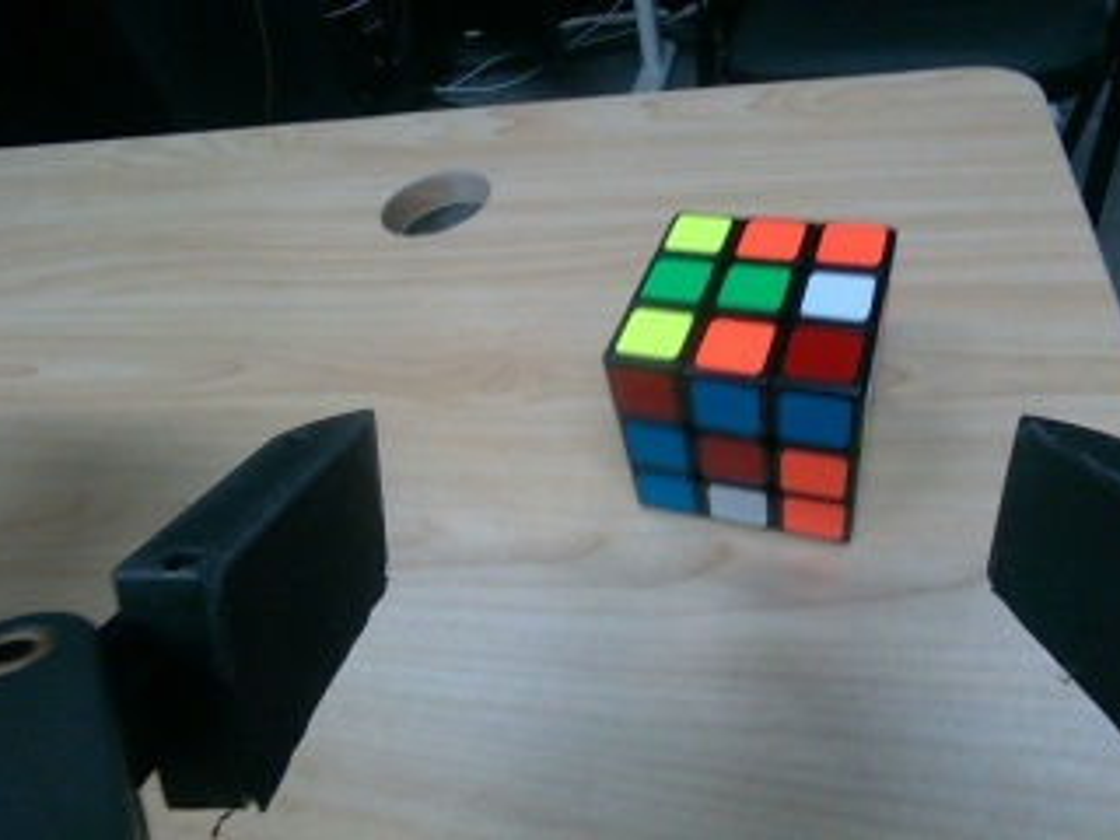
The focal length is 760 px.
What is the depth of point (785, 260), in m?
0.175
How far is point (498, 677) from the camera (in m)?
0.181
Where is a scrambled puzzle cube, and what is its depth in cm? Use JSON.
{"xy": [740, 358], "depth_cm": 15.8}
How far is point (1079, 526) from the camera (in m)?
0.078
